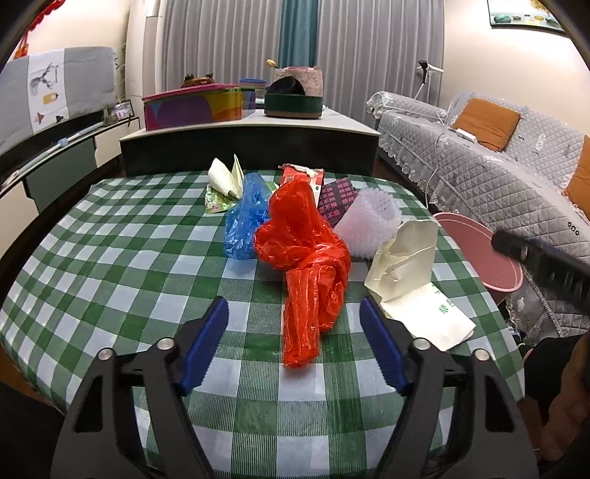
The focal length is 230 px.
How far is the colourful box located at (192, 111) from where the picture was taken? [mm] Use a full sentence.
The colourful box located at (192, 111) lies at roughly 389 mm from the camera.
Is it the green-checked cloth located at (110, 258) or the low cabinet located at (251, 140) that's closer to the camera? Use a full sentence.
Comparing the green-checked cloth located at (110, 258) and the low cabinet located at (251, 140), the smaller distance from the camera belongs to the green-checked cloth.
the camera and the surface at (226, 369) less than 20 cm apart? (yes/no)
Yes.
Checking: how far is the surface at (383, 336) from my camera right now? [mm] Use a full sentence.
The surface at (383, 336) lies at roughly 81 mm from the camera.
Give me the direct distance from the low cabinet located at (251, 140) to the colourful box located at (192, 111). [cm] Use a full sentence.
The low cabinet located at (251, 140) and the colourful box located at (192, 111) are 15.6 cm apart.
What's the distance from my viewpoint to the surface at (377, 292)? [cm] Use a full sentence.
Looking through the camera, the surface at (377, 292) is about 18.7 cm away.
